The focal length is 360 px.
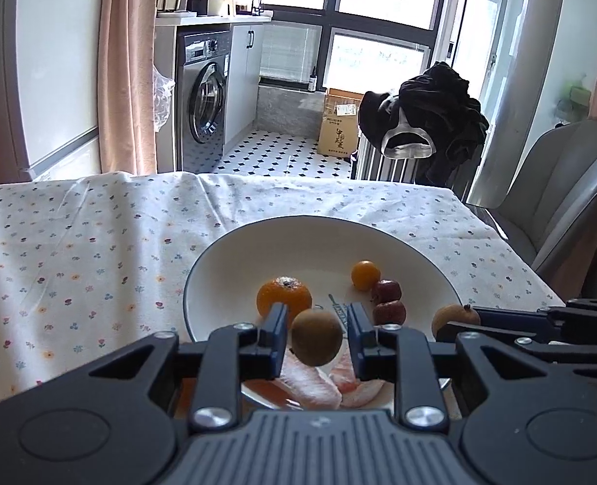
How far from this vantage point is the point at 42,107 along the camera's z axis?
0.728m

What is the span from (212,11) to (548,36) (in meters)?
1.576

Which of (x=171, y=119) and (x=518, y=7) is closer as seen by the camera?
(x=518, y=7)

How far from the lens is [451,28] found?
2.025 meters

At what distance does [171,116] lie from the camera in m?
1.474

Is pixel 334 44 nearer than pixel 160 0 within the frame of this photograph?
No

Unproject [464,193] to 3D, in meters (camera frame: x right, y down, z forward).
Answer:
(0.619, -0.181, 1.246)

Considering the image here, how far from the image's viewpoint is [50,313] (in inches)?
9.57

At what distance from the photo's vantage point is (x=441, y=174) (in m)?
1.133

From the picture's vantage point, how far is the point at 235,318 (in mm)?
263

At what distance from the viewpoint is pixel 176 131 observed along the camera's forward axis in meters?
1.535

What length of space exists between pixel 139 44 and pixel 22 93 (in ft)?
1.557

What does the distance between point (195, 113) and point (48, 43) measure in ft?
3.293

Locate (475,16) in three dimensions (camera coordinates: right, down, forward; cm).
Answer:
(97.6, -125.9, 155.8)

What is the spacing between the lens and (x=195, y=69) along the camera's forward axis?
1.529m

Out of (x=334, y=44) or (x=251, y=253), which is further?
(x=334, y=44)

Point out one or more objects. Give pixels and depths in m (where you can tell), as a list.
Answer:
- white plate [244, 251]: 0.300 m
- brown round fruit [317, 336]: 0.133 m
- mandarin [283, 297]
- small orange fruit [365, 273]: 0.300 m
- flowered worktop [55, 266]: 0.288 m

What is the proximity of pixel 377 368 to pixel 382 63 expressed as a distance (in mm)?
2836
